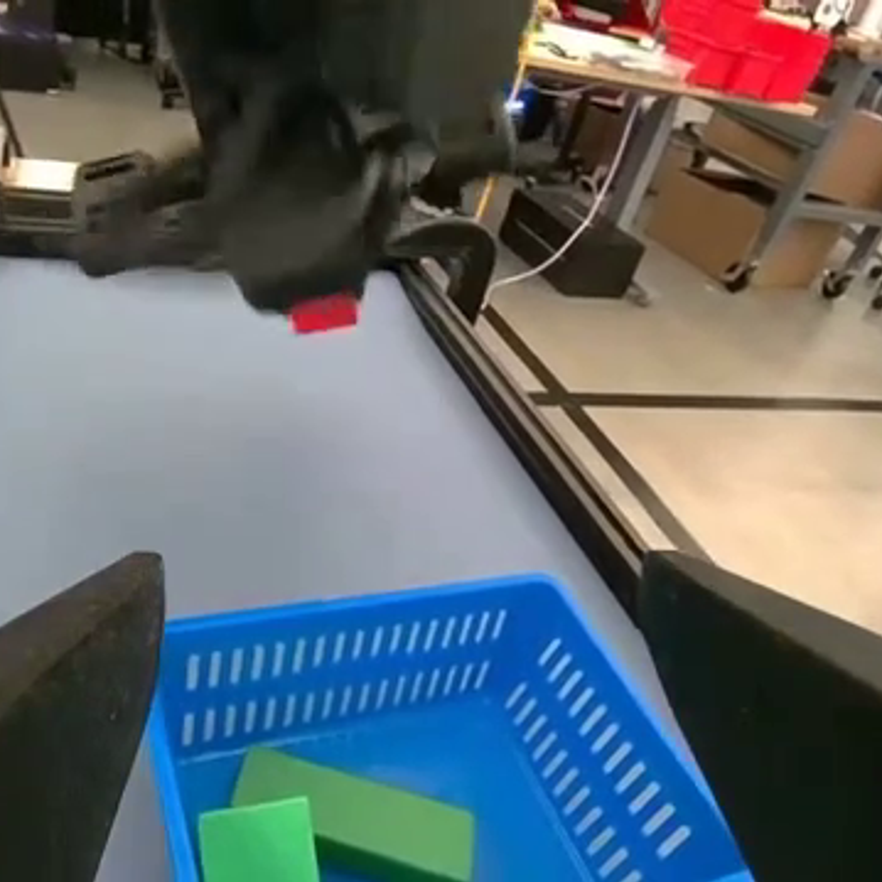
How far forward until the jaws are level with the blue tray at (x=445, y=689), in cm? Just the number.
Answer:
14.4
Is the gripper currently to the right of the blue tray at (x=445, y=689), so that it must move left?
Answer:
No.
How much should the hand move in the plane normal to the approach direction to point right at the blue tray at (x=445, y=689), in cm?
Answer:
right by 3.3, down by 12.9
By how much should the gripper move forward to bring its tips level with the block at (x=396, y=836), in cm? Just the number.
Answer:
8.5
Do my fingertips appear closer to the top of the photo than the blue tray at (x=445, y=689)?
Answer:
Yes.
